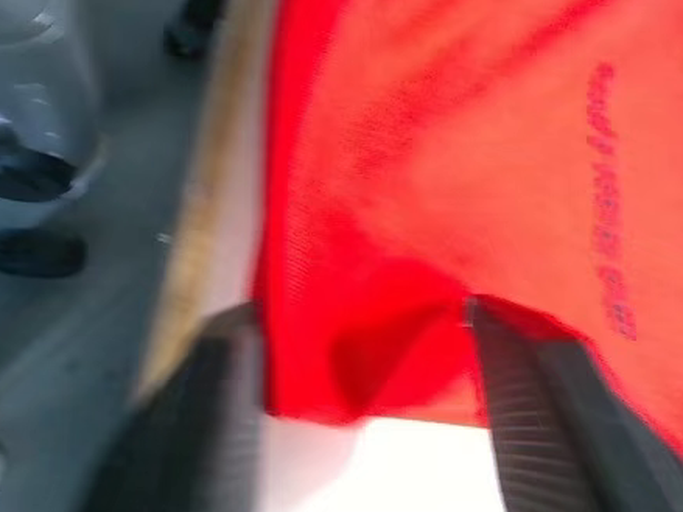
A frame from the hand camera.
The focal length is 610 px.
**Question:** Quick one: depth of the cloth seen at (369, 350)?
**Answer:** Approx. 101 mm

**Question:** What distance separates the point at (402, 80) from the camera?
**Answer:** Approx. 117 mm

**Question:** Depth check: which is nearer the camera, the point at (445, 176) or the point at (624, 410)?
**Answer:** The point at (624, 410)

**Question:** Judging from the image, how far is the cloth seen at (369, 350) from the point at (367, 271)?
**Answer:** Approx. 13 mm

**Question:** what is distance between the point at (420, 178) and the point at (615, 159)
**Answer:** Approx. 62 mm

**Question:** Which of the point at (420, 178) and the point at (615, 159) is the camera farther from?
**Answer:** The point at (615, 159)

